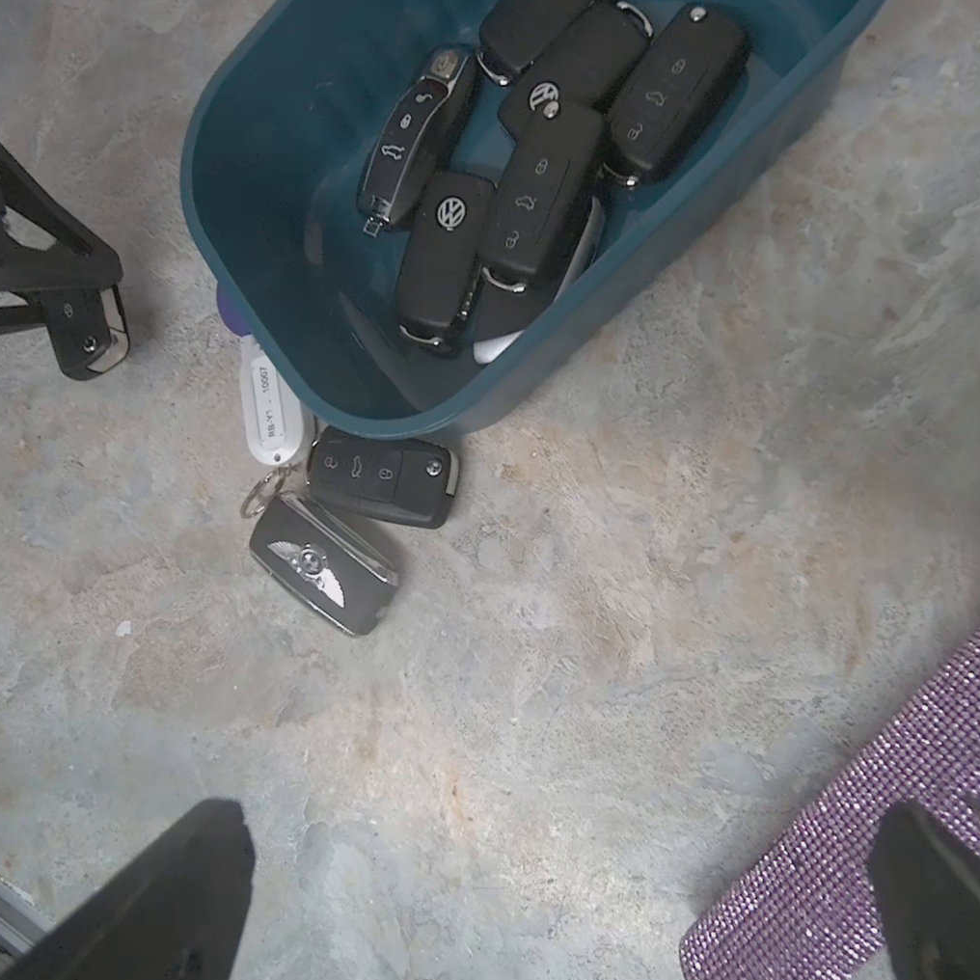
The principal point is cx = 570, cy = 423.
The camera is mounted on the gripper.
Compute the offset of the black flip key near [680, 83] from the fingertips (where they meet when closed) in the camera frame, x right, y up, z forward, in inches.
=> (1.9, 7.2, 6.2)
